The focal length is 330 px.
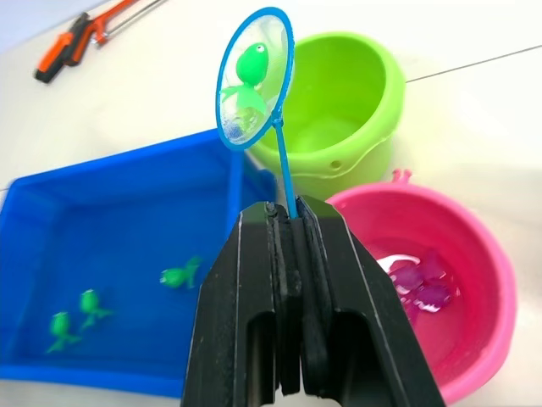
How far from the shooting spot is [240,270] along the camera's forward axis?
62mm

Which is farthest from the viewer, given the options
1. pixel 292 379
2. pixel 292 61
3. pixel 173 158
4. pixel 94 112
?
pixel 94 112

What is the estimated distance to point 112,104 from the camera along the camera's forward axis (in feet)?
1.543

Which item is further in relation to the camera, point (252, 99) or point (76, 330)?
point (76, 330)

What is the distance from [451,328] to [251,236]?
19.5 centimetres

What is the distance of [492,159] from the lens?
256 millimetres

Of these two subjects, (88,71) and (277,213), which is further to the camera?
(88,71)

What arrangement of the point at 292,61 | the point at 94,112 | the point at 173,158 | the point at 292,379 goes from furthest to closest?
the point at 94,112
the point at 173,158
the point at 292,61
the point at 292,379

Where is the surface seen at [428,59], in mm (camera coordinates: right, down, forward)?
(154, -138, 320)

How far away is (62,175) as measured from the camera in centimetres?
34.1

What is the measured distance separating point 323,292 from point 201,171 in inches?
10.46

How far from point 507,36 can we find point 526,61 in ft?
0.111

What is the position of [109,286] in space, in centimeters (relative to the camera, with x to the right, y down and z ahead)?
(-16.2, 8.5, 33.0)

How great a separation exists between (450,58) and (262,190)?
22.2 centimetres

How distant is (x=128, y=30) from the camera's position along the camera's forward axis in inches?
21.95

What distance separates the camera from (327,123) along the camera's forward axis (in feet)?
0.988

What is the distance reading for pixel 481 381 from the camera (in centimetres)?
13.9

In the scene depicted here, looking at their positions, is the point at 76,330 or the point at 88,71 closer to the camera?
the point at 76,330

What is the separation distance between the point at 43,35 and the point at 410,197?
0.826 meters

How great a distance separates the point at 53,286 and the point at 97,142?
187mm

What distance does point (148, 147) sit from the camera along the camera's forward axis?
0.982ft

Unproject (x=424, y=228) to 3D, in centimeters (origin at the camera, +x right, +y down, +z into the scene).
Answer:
(9.7, 1.7, 21.0)

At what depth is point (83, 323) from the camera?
12.62 inches
